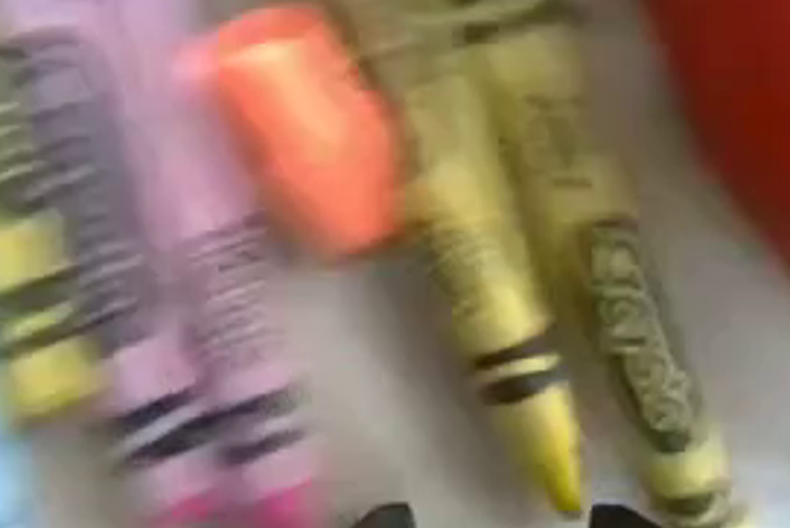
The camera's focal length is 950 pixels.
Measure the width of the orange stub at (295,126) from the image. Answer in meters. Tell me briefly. Side to side, the width of the orange stub at (295,126) is about 0.014 m.
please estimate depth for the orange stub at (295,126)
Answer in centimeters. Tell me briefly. The orange stub at (295,126) has a depth from the camera of 8.8 cm.
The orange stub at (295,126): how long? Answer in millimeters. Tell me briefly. Judging from the image, the orange stub at (295,126) is about 25 mm long.
